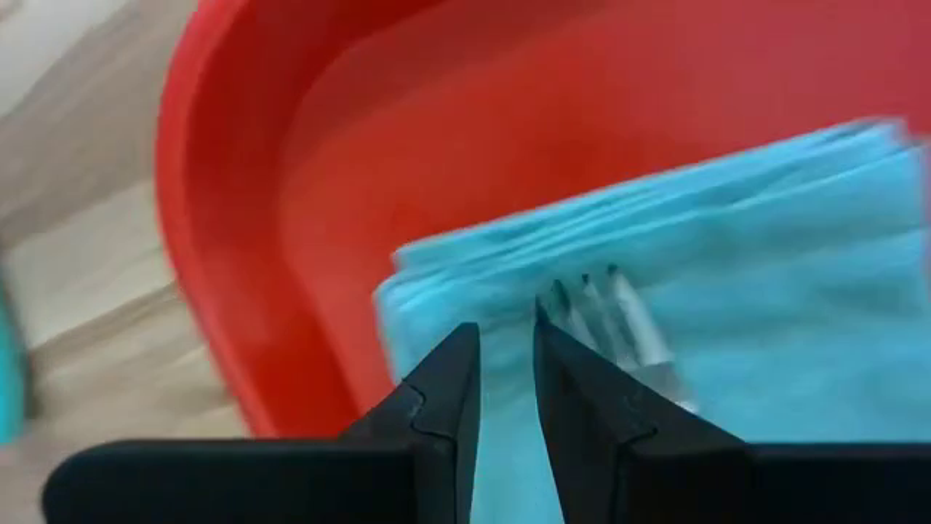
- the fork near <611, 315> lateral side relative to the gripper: right
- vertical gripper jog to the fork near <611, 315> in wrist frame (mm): up 6
